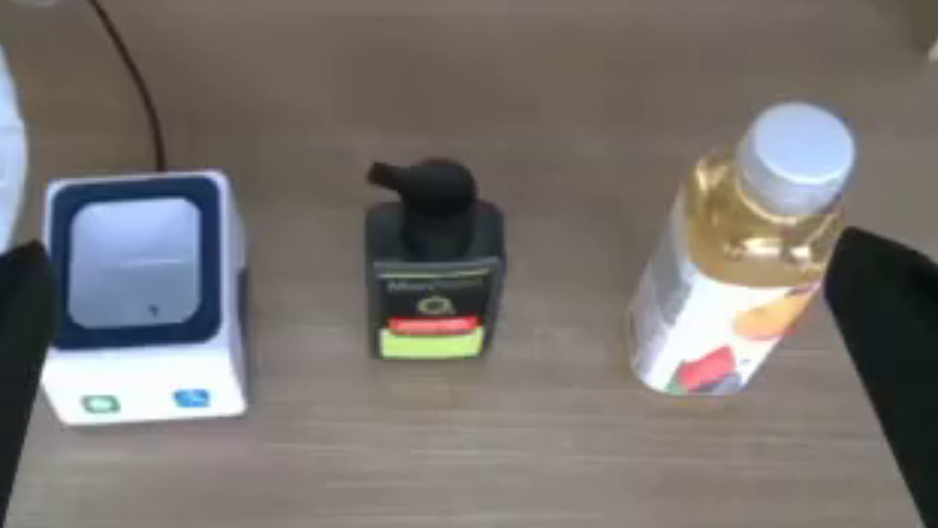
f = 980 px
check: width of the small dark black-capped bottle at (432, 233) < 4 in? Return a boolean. true
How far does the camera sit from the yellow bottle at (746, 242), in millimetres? approx. 384 mm
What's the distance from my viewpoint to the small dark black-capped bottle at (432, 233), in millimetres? approx. 420 mm
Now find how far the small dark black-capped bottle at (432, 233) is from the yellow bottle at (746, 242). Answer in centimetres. approx. 12.6 cm
